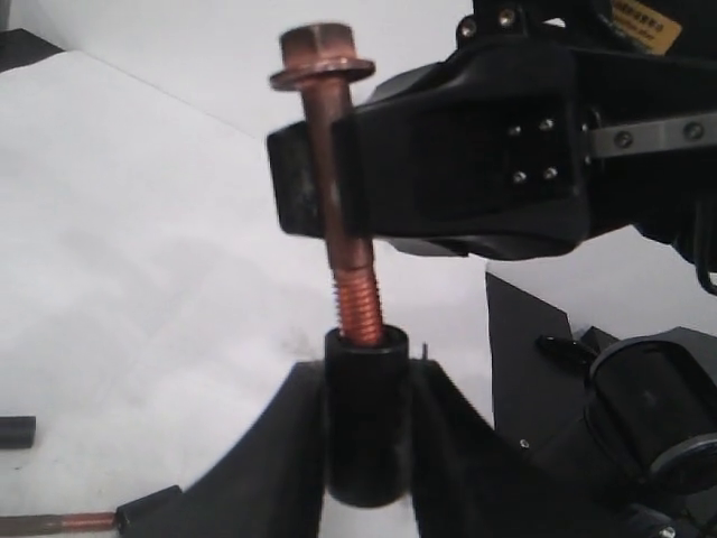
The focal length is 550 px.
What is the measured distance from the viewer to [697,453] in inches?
14.05

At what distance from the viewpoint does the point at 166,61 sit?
0.652 metres

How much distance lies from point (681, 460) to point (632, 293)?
1.371 ft

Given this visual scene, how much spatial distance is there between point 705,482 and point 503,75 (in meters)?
0.383

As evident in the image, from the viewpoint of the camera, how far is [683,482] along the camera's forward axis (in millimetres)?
377

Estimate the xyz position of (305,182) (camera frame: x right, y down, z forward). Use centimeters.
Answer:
(-0.9, -1.3, 10.6)

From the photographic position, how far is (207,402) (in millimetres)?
394

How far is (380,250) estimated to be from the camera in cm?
66.9

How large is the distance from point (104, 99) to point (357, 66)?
64.4 centimetres

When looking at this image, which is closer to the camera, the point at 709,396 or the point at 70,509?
the point at 70,509

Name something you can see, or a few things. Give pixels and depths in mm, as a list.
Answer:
- black sleeve (364, 421): 102 mm
- bolt (334, 214): 102 mm

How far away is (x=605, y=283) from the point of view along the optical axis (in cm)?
73.7

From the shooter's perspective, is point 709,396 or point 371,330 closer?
point 371,330

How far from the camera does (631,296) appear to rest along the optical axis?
74.3 cm

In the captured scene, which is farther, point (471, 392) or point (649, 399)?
point (471, 392)

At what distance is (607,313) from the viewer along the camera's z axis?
0.766 meters

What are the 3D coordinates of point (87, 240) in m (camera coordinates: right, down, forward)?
(-0.221, -0.008, 0.465)

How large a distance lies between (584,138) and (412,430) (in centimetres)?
8.2
